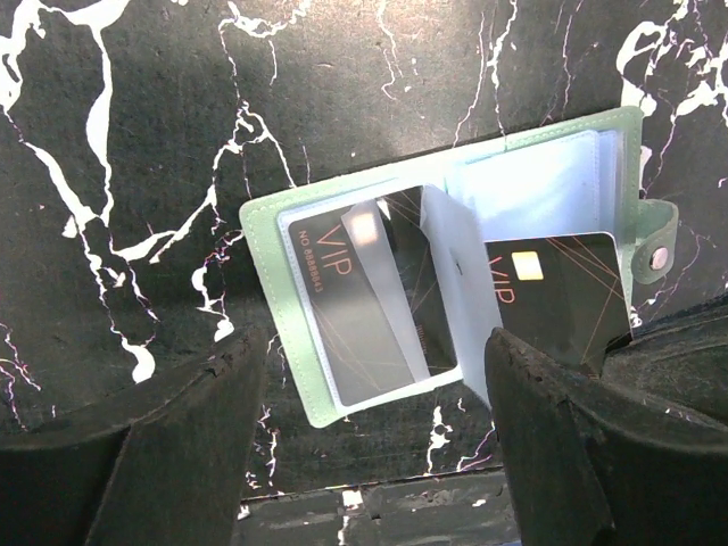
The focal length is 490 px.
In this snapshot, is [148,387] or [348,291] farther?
[348,291]

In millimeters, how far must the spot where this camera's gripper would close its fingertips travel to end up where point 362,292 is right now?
49

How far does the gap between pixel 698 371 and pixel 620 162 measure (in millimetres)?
93

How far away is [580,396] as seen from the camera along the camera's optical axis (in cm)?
8.8

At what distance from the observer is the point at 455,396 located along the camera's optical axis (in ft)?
0.77

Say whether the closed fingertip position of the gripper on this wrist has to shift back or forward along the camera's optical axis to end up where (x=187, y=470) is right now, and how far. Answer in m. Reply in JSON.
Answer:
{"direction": "back", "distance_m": 0.059}

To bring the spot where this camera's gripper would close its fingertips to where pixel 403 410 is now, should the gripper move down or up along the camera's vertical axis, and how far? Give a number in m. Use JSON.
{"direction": "down", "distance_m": 0.045}

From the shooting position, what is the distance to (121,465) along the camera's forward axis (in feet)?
0.22

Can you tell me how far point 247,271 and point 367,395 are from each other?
0.08 m

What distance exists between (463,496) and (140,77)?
0.812 feet

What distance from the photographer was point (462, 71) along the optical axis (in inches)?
6.83

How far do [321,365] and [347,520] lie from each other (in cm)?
10.5

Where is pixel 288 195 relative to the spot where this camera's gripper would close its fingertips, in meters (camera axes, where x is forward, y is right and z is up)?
(0.027, -0.030, 0.047)

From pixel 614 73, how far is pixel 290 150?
0.416 feet

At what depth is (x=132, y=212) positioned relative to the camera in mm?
171

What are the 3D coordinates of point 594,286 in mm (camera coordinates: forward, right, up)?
(151, 72, -4)

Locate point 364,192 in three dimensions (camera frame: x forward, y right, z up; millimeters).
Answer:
(182, 0, 29)

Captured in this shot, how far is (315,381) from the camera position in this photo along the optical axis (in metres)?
0.20

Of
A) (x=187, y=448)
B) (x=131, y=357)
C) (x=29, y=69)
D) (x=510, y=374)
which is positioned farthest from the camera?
(x=131, y=357)

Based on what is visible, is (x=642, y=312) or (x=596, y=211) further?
(x=642, y=312)

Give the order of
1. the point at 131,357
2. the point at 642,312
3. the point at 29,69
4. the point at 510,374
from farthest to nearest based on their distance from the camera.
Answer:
1. the point at 642,312
2. the point at 131,357
3. the point at 29,69
4. the point at 510,374

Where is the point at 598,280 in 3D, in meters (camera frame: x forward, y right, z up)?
(0.151, 0.074, -0.002)

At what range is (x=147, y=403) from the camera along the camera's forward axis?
0.286 ft

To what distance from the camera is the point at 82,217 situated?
0.17 metres

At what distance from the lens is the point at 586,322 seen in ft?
0.51

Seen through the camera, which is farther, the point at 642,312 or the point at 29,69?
the point at 642,312

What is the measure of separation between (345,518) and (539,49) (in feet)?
0.77
